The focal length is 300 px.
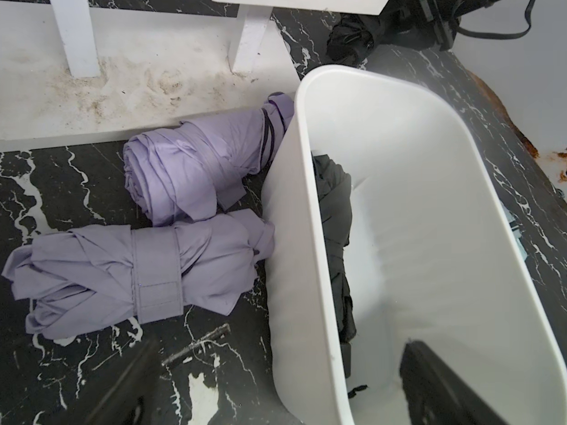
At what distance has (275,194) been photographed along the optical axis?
0.25 metres

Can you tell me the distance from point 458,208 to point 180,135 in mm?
240

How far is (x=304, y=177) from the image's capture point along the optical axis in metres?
0.18

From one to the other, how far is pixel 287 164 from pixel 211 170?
0.245 ft

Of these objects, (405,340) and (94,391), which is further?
(405,340)

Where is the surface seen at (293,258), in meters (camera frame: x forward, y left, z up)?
(0.207, -0.007, -0.028)

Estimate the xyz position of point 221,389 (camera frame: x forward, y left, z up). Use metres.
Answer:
(0.247, 0.048, -0.127)

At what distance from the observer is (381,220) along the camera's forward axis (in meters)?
0.34

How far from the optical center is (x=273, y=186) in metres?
0.26

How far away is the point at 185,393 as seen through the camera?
9.34 inches

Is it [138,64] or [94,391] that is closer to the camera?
[94,391]

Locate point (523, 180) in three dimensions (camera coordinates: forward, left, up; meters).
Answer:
(0.500, -0.396, 0.051)

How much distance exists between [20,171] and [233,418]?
249 mm

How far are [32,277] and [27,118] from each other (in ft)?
0.48

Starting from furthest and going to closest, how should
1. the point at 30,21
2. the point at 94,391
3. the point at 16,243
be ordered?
the point at 30,21 → the point at 16,243 → the point at 94,391

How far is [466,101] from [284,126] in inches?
15.80

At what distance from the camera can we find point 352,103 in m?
0.25

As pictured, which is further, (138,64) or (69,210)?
(138,64)

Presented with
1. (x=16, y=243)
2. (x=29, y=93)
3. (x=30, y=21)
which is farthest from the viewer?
(x=30, y=21)

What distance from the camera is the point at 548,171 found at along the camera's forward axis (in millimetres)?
559

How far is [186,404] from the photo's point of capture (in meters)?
0.23

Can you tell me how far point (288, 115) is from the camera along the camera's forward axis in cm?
31.3

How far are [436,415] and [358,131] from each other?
0.787 ft
